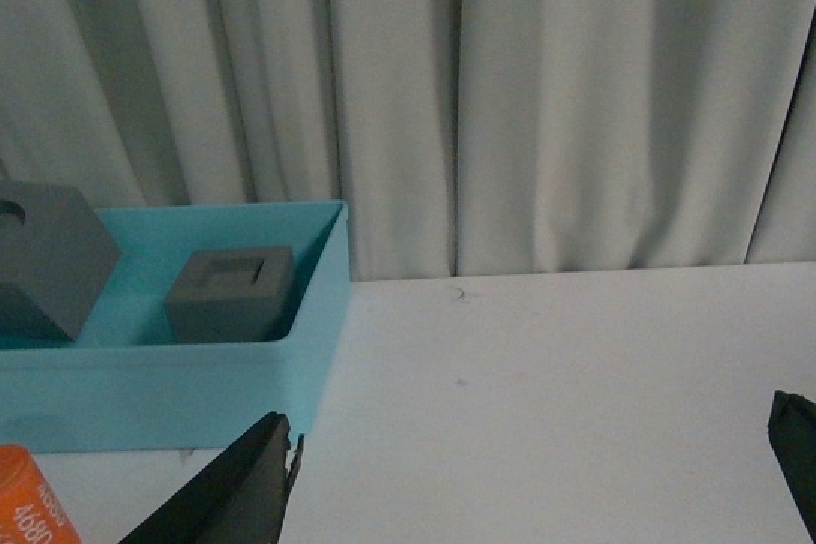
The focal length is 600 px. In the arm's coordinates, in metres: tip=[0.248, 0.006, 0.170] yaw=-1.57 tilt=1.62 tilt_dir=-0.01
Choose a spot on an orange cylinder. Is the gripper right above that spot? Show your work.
Orange cylinder: at (29, 541)
Spot straight below the gripper: below the image
Offset right in the image ≈ -0.261 m
Offset up in the image ≈ 0.154 m
Image right, in the arm's axes = (cos(yaw), sin(yaw)) = (cos(-1.57), sin(-1.57)) = (0.001, -1.000)
Image up, in the arm's axes = (-sin(yaw), cos(yaw)) = (1.000, 0.001)
Move = offset right · image right + offset up · image up = -0.261 · (0.001, -1.000) + 0.154 · (1.000, 0.001) = (0.154, 0.261) m
Target = tip + move = (0.248, 0.006) + (0.154, 0.261) = (0.402, 0.267) m
Distance to move = √(0.154² + 0.261²) = 0.303 m
Lined up (within 0.02 m)? 0.303 ≥ 0.02, so no
